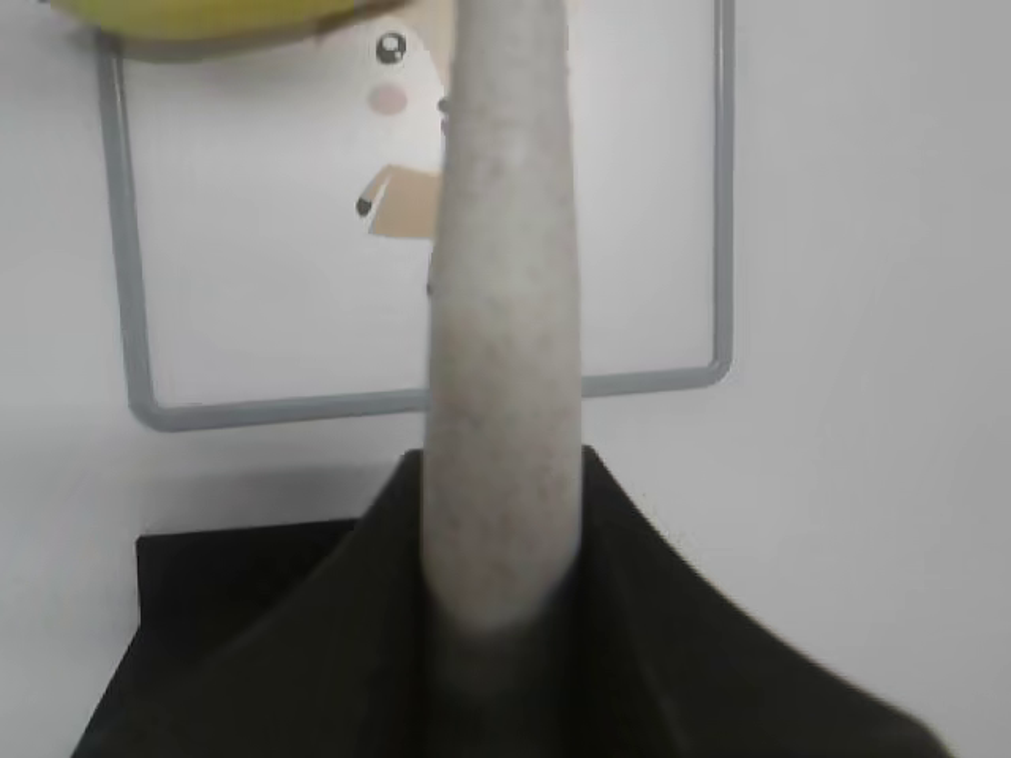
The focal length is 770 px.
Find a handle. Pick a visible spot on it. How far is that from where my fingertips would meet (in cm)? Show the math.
Where the fingertips would meet: at (501, 512), depth ≈ 12.1 cm
Handle: at (503, 315), depth ≈ 8.7 cm
Ahead = object depth - fingertip depth = 8.7 - 12.1 = -3.4 cm
Right of the fingertips ≈ 0.1 cm
Down from the fingertips ≈ -2.9 cm
Total distance = sqrt(ahead^2 + right^2 + down^2) = sqrt((-3.4)^2 + 0.1^2 + (-2.9)^2) = 4.5 cm
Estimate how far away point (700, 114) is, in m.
0.293
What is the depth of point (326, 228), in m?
0.271
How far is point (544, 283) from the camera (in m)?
0.089
